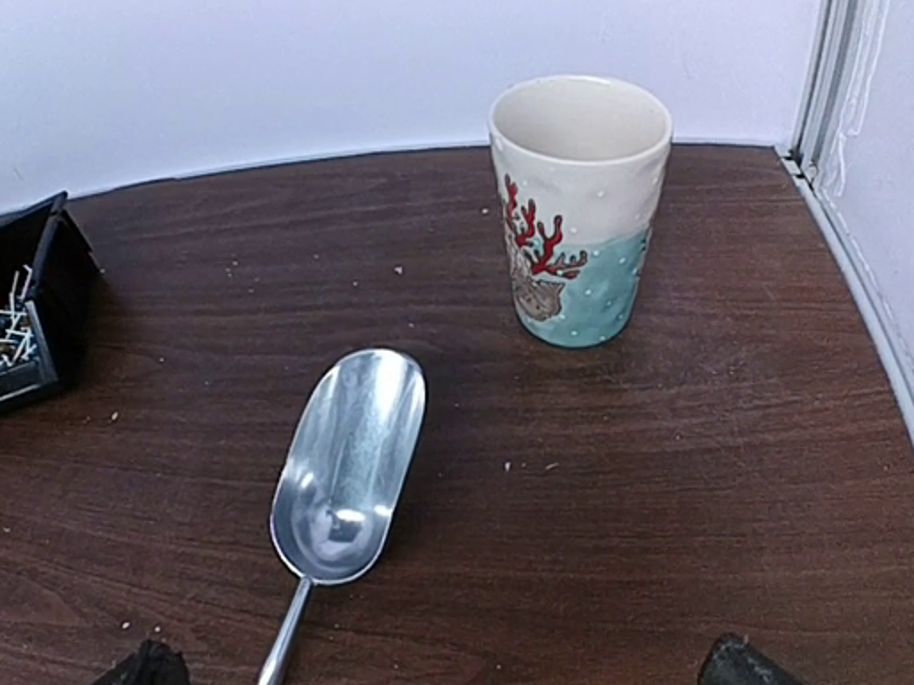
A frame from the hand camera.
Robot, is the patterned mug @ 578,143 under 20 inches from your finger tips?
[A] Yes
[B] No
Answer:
A
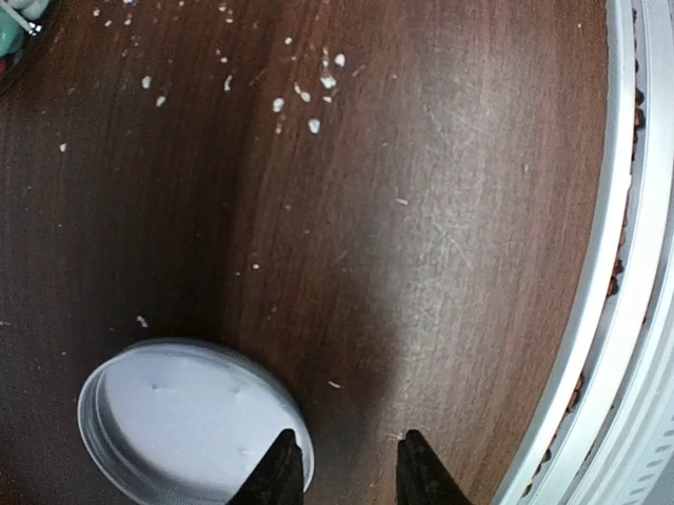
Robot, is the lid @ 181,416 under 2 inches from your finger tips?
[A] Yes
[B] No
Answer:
B
